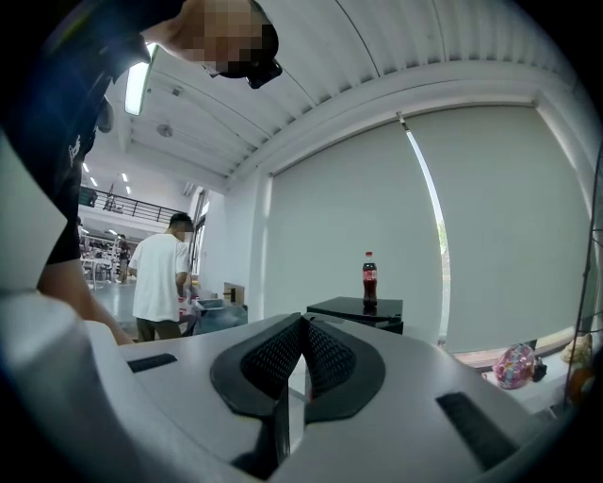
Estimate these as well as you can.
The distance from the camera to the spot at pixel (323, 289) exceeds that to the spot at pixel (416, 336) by 47.5cm.
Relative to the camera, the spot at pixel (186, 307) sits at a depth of 146.2cm.
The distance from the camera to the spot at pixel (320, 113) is 118.0cm.
